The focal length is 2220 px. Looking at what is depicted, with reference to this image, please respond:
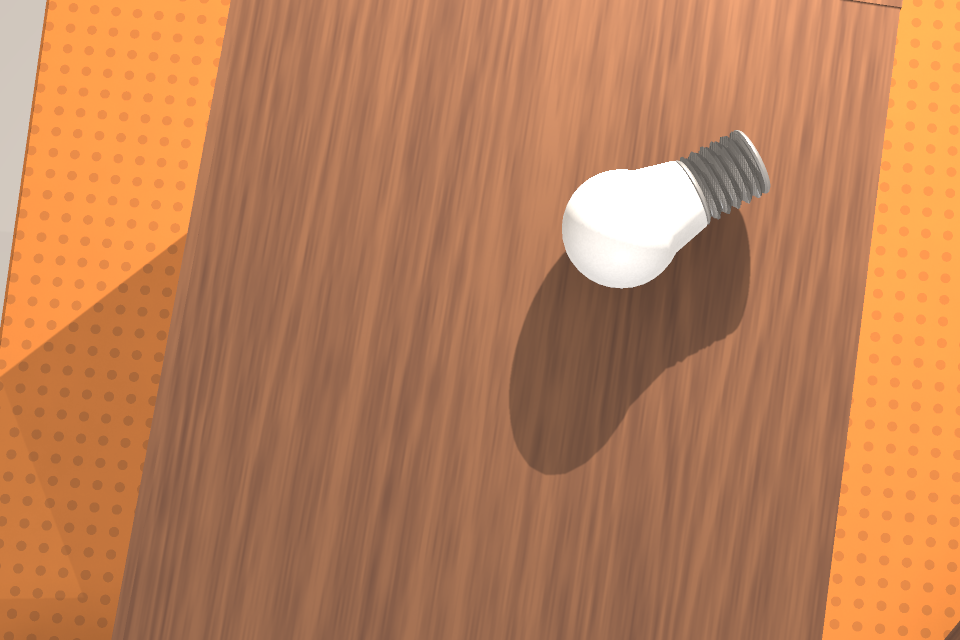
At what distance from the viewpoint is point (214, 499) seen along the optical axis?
0.781 m

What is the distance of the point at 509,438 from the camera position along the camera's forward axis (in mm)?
785

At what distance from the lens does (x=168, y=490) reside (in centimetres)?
78.2

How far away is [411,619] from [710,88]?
22.1cm

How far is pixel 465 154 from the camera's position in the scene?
0.806 m

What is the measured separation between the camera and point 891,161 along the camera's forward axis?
1.128 m

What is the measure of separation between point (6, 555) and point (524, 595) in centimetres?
40.1

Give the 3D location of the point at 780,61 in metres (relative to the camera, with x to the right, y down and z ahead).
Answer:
(0.110, -0.095, 0.813)

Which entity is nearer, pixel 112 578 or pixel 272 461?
pixel 272 461

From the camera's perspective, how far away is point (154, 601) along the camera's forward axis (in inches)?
30.48

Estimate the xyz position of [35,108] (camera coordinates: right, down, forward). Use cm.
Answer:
(-22.7, -10.8, 113.4)

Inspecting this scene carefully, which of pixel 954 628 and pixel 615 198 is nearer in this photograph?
pixel 615 198

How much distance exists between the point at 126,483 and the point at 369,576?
34.8 centimetres

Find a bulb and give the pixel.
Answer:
(657, 210)

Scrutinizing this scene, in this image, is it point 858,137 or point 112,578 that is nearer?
point 858,137

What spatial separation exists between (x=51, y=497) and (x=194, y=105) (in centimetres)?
21.2

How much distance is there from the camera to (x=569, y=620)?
0.773m

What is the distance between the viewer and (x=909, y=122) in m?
1.132
